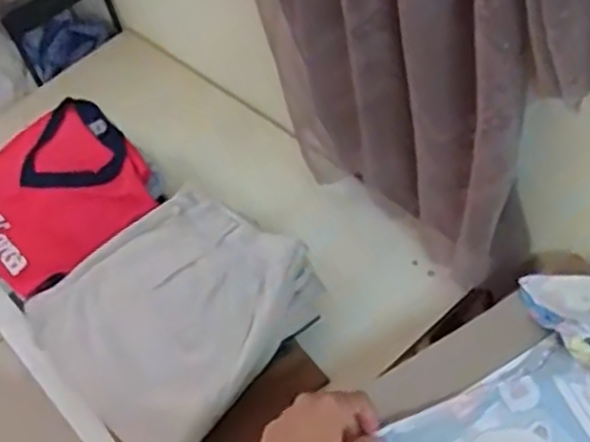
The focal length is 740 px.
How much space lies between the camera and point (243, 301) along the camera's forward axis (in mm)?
833

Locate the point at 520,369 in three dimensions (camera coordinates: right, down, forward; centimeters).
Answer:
(20.8, 13.7, 68.3)

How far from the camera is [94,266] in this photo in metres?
0.918

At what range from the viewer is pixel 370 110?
2.660ft

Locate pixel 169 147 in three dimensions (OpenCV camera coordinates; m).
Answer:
(-0.215, -0.125, 1.263)

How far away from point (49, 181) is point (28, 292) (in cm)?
15.7

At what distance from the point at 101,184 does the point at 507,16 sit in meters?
0.603

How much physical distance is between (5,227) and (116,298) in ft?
0.663

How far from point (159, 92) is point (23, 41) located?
12.69 inches

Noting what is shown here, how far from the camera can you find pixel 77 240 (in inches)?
37.04

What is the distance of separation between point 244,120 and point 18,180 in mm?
432

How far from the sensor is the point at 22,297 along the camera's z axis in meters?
0.957

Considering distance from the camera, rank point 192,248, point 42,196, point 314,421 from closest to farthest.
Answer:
point 314,421
point 192,248
point 42,196

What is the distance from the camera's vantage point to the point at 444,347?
0.739 m

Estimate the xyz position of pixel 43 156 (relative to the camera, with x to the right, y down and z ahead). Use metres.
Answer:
(-0.354, -0.090, 1.030)

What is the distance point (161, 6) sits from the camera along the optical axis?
4.454 feet

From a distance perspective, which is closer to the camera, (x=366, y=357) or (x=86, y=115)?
(x=366, y=357)

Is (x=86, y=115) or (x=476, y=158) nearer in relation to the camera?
(x=476, y=158)

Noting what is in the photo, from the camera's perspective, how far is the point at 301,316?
2.831 feet

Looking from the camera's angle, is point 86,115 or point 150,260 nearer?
point 150,260

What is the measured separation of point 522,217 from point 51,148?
2.110 feet

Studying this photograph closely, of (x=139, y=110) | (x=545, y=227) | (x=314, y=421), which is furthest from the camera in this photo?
(x=139, y=110)

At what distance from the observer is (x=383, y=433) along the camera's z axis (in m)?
0.651
